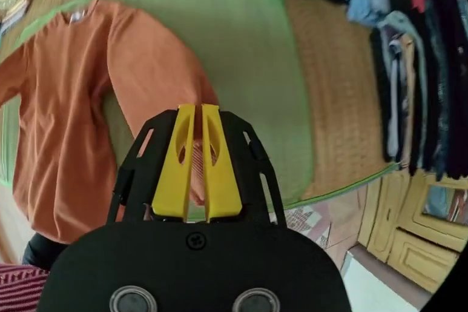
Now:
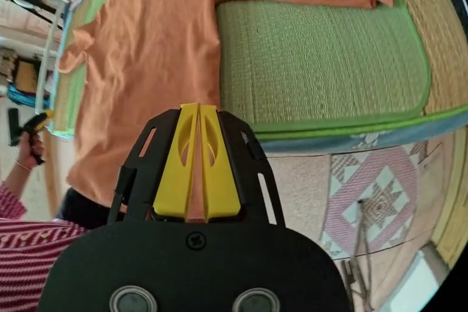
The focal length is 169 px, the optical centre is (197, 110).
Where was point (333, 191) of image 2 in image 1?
hidden
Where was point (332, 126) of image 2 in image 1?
hidden
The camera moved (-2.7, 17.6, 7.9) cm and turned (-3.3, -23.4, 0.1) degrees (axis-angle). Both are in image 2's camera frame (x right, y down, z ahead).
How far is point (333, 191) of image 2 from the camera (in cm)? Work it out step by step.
Same point in image 1: hidden, so can't triangulate
Depth by eye ~ 55.1 cm
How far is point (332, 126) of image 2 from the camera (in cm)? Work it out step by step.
Same point in image 1: hidden, so can't triangulate
Depth by eye ~ 20.0 cm
